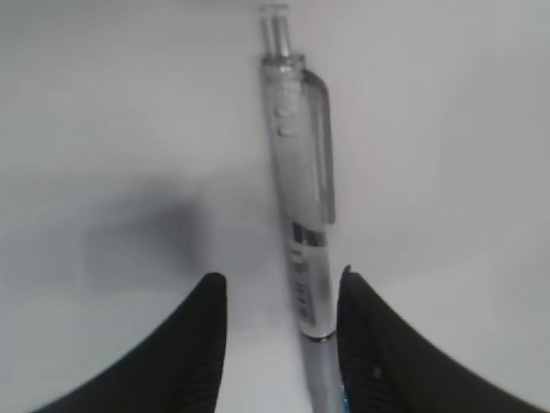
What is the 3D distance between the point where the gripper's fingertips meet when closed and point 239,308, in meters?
0.021

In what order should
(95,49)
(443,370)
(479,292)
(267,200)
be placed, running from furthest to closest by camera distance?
1. (479,292)
2. (267,200)
3. (95,49)
4. (443,370)

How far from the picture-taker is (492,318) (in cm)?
15.3

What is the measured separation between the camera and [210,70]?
10.8cm

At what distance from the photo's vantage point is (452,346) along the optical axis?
155 mm

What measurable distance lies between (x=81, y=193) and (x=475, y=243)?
122 mm

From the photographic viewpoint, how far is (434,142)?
125 millimetres

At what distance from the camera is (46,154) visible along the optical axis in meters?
0.109

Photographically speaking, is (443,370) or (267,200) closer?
(443,370)

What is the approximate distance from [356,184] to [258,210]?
0.030m

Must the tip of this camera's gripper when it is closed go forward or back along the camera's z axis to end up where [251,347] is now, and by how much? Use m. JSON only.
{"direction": "forward", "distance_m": 0.021}

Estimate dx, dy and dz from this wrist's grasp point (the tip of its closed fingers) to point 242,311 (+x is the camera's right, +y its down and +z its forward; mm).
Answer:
(-13, 7, 15)

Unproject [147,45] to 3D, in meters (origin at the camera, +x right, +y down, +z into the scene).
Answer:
(-0.031, -0.036, 0.104)

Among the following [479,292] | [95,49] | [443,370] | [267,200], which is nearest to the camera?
[443,370]

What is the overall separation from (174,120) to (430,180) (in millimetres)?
77

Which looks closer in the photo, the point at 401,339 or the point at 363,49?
the point at 401,339

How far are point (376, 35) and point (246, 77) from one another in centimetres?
3.6

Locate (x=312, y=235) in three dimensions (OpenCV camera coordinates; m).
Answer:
(0.011, 0.012, 0.122)

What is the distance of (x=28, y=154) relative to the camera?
10.9cm

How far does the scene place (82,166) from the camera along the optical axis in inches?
4.40

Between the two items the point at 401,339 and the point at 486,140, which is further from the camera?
the point at 486,140

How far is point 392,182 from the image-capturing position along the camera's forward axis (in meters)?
0.128

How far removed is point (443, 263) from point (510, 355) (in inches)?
2.15

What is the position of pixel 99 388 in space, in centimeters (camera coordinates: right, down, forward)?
(-2.8, 3.1, 6.8)

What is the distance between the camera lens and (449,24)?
0.114m

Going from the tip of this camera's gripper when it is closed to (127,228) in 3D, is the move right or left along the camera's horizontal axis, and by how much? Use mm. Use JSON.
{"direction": "left", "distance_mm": 44}

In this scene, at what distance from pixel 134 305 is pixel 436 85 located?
109 mm
